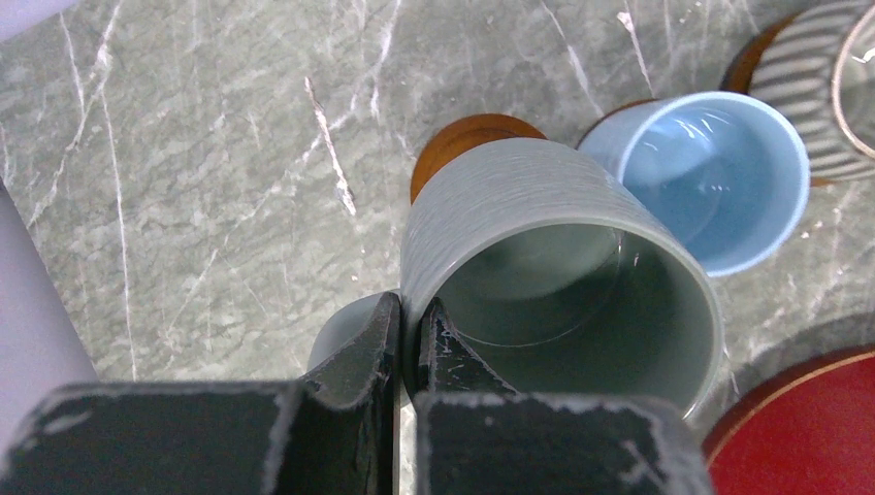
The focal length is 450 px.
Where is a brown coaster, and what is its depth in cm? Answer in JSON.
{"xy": [478, 129], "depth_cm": 30.5}
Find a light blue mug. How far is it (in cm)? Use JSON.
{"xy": [703, 150], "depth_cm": 28.1}
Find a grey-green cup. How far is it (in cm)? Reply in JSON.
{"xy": [573, 289], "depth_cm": 18.2}
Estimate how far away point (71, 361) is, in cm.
39.4
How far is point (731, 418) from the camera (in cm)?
31.6
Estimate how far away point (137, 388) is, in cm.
3.5
